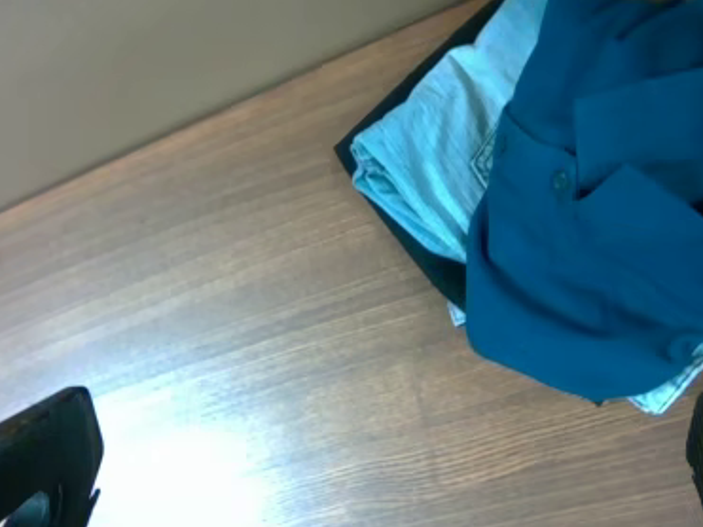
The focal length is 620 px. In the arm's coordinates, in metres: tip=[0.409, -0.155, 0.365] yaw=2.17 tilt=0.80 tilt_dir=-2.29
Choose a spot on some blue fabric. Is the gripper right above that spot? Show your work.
Blue fabric: pixel (698, 158)
Where the gripper would land: (541, 415)
Error right in the image ≈ 0.097 m
Error up in the image ≈ 0.129 m
Image right, in the arm's axes = (cos(yaw), sin(yaw)) = (cos(2.17), sin(2.17)) = (-0.564, 0.826)
Image up, in the arm's axes = (-sin(yaw), cos(yaw)) = (-0.826, -0.564)
Move = error right · image right + error up · image up = 0.097 · (-0.564, 0.826) + 0.129 · (-0.826, -0.564) = (-0.161, 0.007) m
Goal = tip + move = (0.409, -0.155) + (-0.161, 0.007) = (0.248, -0.148) m
Distance to move = √((-0.161)² + 0.007²) = 0.161 m
Lined up (within 0.02 m)? 0.161 ≥ 0.02, so no
